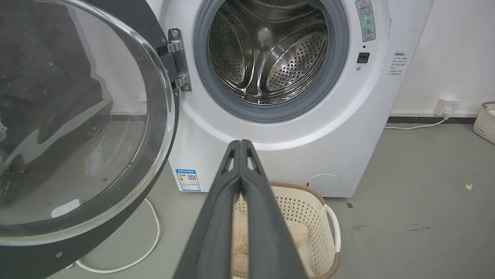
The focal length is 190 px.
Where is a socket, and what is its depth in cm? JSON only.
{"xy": [449, 103], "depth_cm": 92.7}
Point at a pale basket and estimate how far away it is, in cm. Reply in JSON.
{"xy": [304, 208], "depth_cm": 54.7}
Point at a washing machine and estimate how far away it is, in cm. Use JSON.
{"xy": [200, 68], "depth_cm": 44.7}
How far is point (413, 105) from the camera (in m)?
0.98
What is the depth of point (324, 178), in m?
0.59
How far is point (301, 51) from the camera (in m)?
0.71
